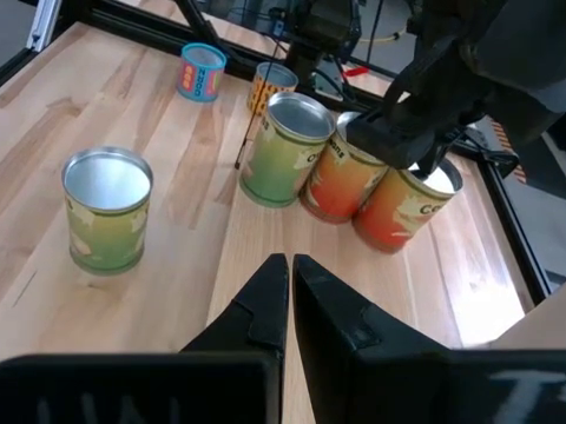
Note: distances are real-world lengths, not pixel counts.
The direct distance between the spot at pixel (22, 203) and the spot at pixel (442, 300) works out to 46.7 centimeters.
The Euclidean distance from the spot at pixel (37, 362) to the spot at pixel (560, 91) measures 30.1 centimeters.
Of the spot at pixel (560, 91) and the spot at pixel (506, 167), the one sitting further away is the spot at pixel (506, 167).
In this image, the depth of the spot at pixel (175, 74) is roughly 57.6 centimeters.
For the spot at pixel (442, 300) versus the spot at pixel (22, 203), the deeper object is the spot at pixel (442, 300).
